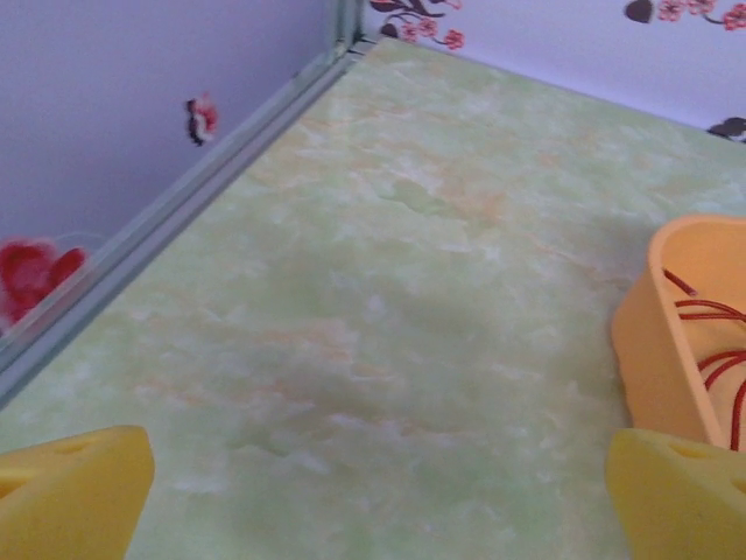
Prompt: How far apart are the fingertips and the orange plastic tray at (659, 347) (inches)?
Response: About 6.4 in

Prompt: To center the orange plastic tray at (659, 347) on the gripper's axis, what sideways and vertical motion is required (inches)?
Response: 4.9 in to the right, then 2.0 in down

